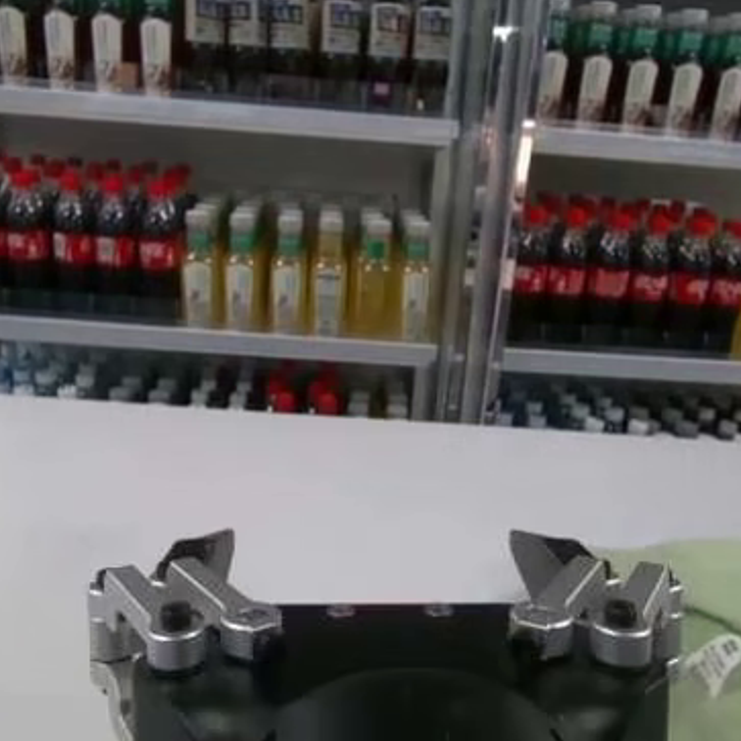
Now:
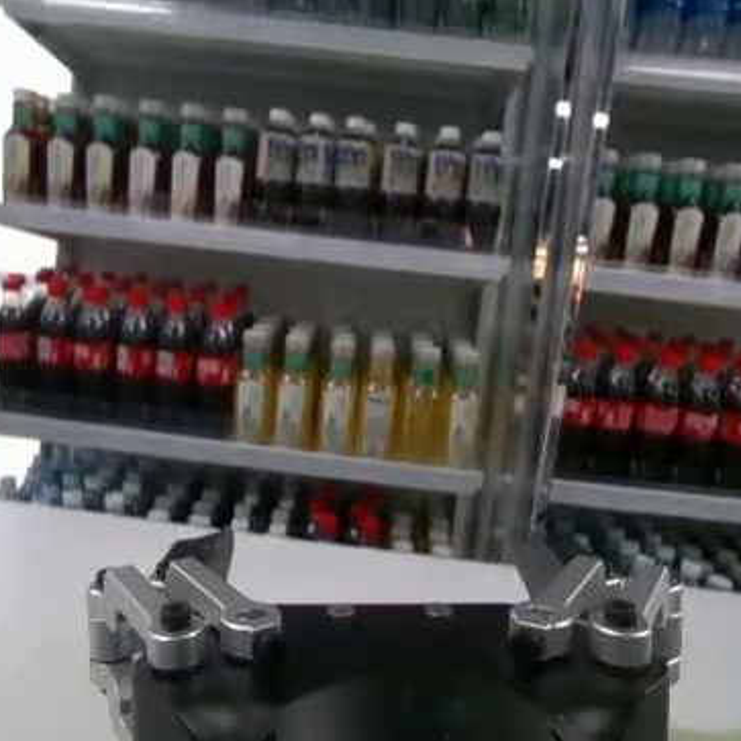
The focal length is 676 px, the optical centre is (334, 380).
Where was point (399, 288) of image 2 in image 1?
[347, 162]
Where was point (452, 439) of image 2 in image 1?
[405, 313]
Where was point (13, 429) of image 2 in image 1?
out of view
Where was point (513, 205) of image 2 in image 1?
[461, 64]
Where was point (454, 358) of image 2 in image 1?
[405, 229]
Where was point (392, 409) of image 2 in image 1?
[344, 285]
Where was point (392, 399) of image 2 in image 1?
[343, 275]
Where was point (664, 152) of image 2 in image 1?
[617, 0]
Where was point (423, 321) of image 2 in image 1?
[375, 192]
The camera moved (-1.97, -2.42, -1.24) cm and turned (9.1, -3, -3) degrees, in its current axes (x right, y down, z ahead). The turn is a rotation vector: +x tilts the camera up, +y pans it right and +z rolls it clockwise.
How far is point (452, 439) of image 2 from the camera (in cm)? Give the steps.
In image 1: (405, 313)
Lens distortion: small
Without the rotation = (405, 313) rotated by (-9.1, 3, 3) degrees = (441, 425)
Shift in y = 425 - 439 = -14 px
Pixels from centre = 425 - 380 = 45 px
Depth = (focal length * move down - pixels from centre * move ahead) / shift = (676 * (-2.42) - 45 * (-1.24)) / (-14) = (-1635.92 - (-55.8)) / (-14) = -1580.12 / (-14) = 112.9 cm
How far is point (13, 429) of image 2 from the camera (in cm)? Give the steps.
In image 1: out of view, so can't triangulate
Depth by eye ~ 116.4 cm
